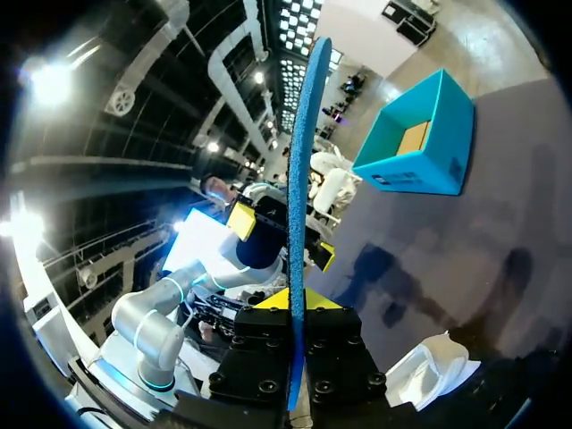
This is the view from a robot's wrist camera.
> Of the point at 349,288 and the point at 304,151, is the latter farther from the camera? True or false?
False
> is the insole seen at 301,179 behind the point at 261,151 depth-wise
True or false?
False
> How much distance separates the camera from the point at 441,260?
11.0 inches
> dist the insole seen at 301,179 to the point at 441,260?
14.0 inches
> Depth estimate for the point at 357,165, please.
24.2 inches
